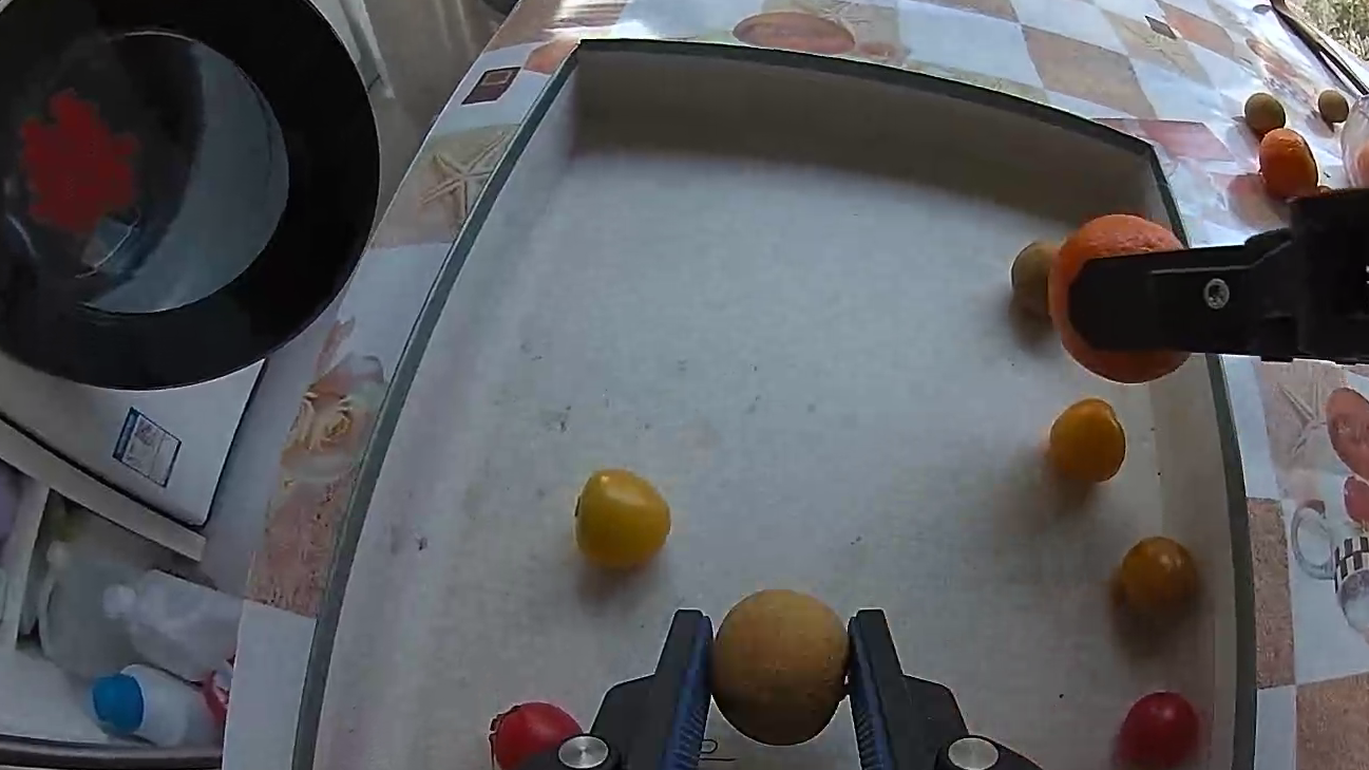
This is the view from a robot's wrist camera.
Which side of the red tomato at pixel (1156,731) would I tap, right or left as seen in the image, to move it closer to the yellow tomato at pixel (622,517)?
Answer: Right
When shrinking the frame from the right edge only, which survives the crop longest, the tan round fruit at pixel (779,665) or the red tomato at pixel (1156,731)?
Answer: The tan round fruit
